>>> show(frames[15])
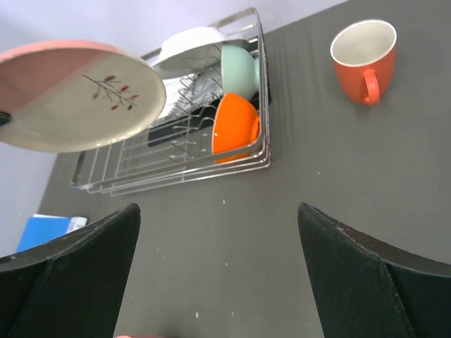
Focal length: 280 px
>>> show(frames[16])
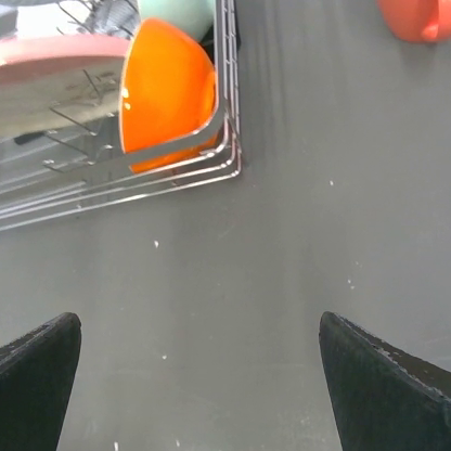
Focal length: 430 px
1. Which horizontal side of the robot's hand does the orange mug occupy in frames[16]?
Right.
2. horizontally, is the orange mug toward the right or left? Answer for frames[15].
Right.
